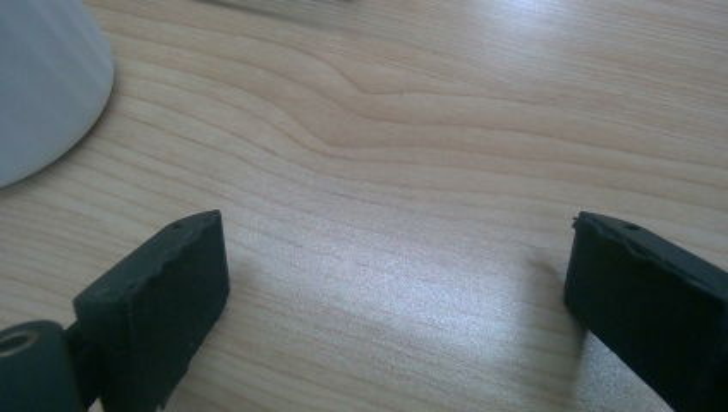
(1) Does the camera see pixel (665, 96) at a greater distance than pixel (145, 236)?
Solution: yes
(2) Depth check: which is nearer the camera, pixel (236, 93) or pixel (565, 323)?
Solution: pixel (565, 323)
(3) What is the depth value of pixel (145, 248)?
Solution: around 0.067 m
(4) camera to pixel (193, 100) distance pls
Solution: around 0.130 m
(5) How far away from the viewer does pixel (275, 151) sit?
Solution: around 0.120 m
